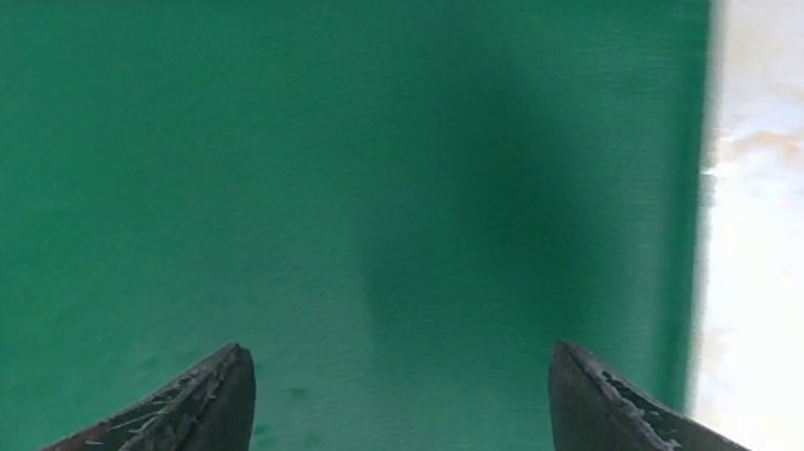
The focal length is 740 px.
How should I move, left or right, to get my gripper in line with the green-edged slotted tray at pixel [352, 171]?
Left.
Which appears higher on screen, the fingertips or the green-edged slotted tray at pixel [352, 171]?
The green-edged slotted tray at pixel [352, 171].
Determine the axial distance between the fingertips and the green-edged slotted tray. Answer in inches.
2.7 inches.
